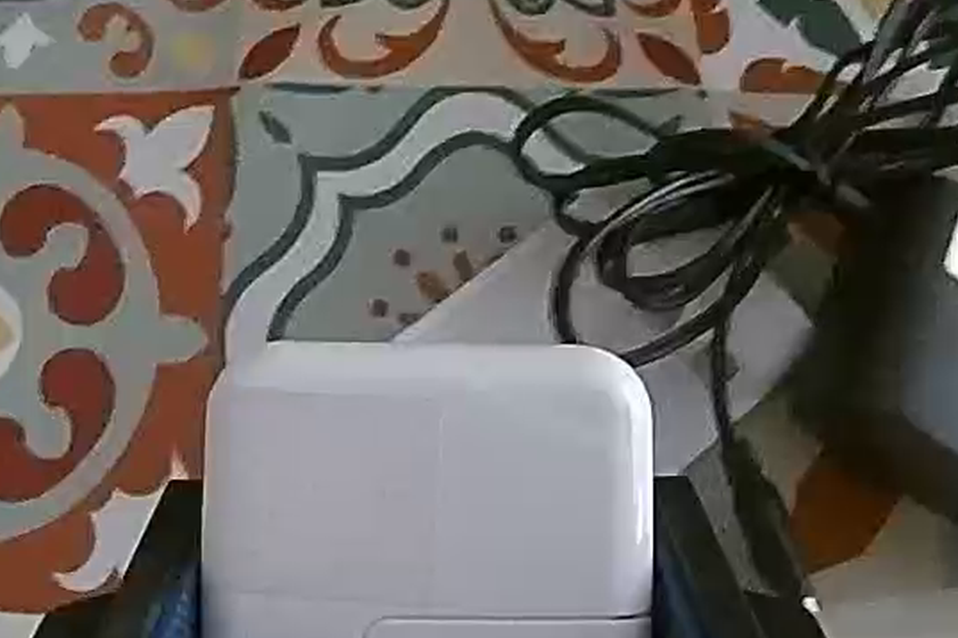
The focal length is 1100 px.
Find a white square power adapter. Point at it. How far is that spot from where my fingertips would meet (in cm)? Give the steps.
Where the fingertips would meet: at (423, 518), depth ≈ 13.1 cm
White square power adapter: at (421, 530), depth ≈ 10.0 cm
Ahead = object depth − fingertip depth = 10.0 − 13.1 = -3.1 cm
Right of the fingertips ≈ 0.0 cm
Down from the fingertips ≈ -0.7 cm
Total distance = √(ahead² + right² + down²) = √((-3.1)² + 0.0² + (-0.7)²) = 3.2 cm
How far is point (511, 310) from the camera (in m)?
0.18
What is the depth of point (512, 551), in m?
0.10
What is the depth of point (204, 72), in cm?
21.3
